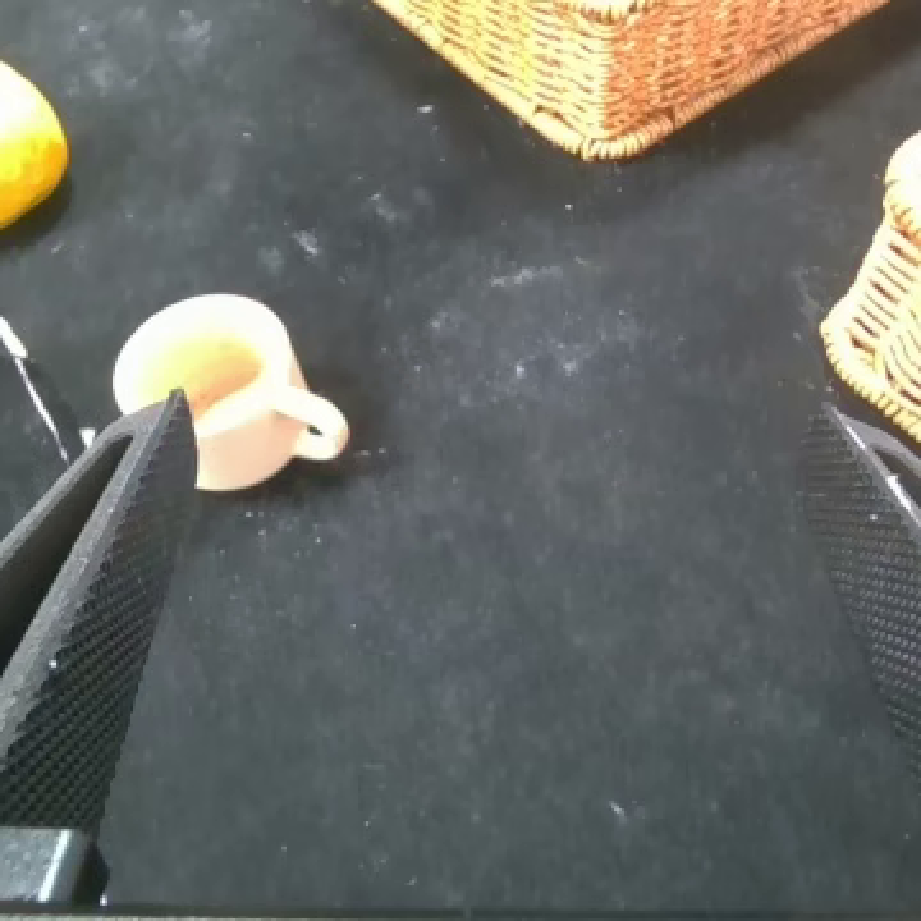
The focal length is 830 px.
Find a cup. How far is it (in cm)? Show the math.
Pixel: (211, 349)
Edges: (163, 311), (273, 475)
Apparent size = sqrt((273 - 163)^2 + (475 - 311)^2) = 197 px
True size: about 6.4 cm
Depth = focal length * true size / apparent size = 830 * 6.4 / 197 = 27.0 cm
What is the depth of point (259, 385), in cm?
25.4
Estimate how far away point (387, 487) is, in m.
0.27
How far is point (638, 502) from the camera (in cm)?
25.6
